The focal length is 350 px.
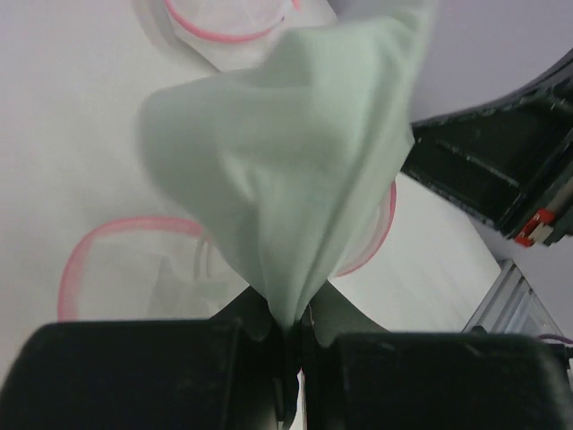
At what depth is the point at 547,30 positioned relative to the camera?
52.5 cm

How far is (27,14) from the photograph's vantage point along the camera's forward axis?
0.375 m

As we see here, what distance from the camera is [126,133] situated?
0.382 metres

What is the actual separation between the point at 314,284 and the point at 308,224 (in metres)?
0.016

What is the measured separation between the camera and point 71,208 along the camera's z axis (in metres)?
0.327

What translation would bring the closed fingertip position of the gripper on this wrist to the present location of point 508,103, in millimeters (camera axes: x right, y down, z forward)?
(104, -73, 17)

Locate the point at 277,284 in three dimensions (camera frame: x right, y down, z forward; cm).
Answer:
(-0.4, 1.9, 9.4)

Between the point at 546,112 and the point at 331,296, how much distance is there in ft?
0.471

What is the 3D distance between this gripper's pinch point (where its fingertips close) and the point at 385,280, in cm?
38.5

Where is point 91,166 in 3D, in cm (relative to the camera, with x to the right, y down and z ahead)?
(-20.2, -5.0, 35.1)

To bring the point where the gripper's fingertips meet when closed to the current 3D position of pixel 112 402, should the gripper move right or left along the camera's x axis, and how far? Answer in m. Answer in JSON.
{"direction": "left", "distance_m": 0.016}

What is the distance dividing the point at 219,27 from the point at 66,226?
0.282 metres

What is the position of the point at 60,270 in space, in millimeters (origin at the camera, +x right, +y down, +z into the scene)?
(-203, 48, 305)

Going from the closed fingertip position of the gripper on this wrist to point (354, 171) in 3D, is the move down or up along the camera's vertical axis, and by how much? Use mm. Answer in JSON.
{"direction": "up", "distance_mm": 31}

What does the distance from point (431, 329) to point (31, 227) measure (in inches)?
14.36

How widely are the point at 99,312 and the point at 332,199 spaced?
0.295 metres

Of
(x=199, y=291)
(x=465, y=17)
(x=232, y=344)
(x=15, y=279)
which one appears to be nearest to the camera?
(x=232, y=344)

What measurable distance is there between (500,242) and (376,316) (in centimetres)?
38.3

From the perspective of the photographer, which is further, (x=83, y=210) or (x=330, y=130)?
(x=83, y=210)

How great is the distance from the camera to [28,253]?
29.7cm

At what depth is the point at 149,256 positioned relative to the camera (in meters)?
0.348

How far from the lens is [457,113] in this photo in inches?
7.14

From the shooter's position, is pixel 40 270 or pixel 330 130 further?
pixel 40 270

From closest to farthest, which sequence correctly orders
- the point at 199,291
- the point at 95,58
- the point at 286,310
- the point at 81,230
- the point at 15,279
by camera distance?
the point at 286,310
the point at 15,279
the point at 81,230
the point at 199,291
the point at 95,58

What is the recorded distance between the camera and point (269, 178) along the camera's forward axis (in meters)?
0.099

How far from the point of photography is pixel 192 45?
0.438 m
